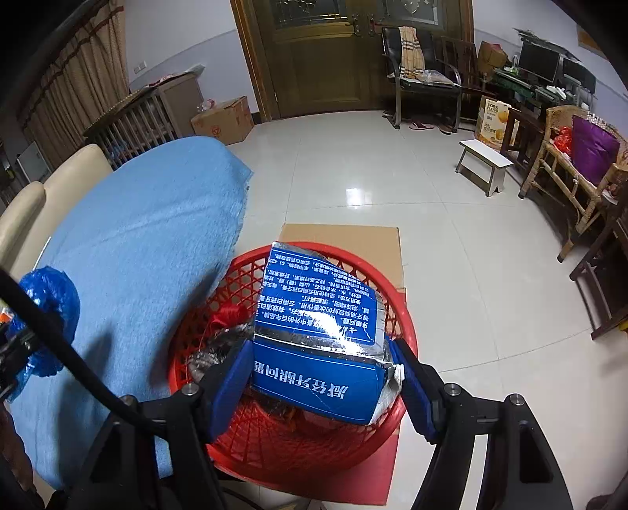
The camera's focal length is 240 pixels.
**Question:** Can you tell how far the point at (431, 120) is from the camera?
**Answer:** Around 177.4 centimeters.

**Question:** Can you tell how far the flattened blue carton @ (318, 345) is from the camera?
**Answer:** Around 10.1 centimeters.

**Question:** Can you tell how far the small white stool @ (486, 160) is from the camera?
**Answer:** Around 101.5 centimeters.

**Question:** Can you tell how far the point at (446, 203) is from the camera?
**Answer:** Around 112.3 centimeters.

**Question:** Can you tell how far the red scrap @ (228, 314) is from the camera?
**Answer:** Around 24.6 centimeters.

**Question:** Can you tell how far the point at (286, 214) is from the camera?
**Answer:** Around 121.7 centimeters.

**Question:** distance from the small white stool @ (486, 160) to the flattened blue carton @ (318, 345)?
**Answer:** Around 150.2 centimeters.

